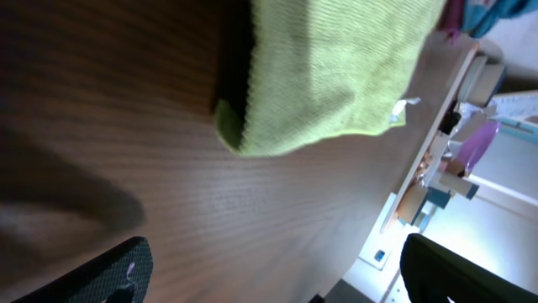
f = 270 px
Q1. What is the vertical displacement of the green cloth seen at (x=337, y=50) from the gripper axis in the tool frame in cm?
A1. You need 5.7 cm up.

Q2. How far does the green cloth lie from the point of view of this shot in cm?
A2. Looks like 14.8 cm.

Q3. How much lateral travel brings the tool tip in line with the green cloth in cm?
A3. 3.7 cm right.

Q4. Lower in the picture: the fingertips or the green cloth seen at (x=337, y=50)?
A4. The fingertips are lower in the picture.

